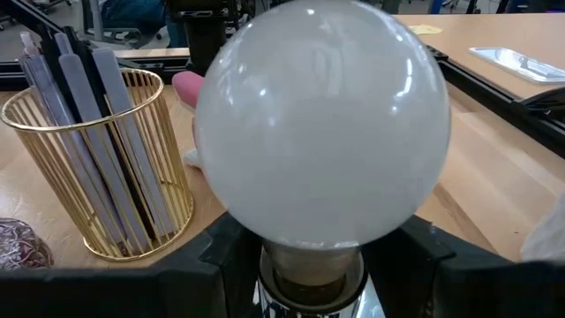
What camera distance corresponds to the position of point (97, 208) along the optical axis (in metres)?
0.167

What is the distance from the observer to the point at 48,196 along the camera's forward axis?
9.07 inches

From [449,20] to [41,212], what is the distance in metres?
0.958

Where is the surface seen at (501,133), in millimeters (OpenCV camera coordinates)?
(237, -25, 308)

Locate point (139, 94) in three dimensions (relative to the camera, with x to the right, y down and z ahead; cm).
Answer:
(-9.4, -4.0, 18.4)

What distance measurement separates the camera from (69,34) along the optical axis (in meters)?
0.164

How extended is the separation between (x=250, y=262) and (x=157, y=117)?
0.371ft

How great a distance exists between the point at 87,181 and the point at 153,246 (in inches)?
2.42

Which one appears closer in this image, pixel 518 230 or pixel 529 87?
pixel 518 230

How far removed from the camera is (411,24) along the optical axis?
743mm

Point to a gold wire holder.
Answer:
(97,168)

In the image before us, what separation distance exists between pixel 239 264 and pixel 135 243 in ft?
0.471

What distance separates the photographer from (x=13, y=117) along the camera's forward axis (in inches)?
5.59

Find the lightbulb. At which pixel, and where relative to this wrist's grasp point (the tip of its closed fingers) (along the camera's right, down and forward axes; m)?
(322, 124), offset (-0.004, -0.024, -0.060)

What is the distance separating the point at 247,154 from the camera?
53mm

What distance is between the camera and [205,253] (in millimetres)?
62

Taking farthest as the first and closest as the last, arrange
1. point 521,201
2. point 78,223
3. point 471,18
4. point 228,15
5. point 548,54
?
1. point 471,18
2. point 548,54
3. point 228,15
4. point 521,201
5. point 78,223

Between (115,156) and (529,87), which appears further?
(529,87)

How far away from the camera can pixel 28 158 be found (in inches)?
10.72
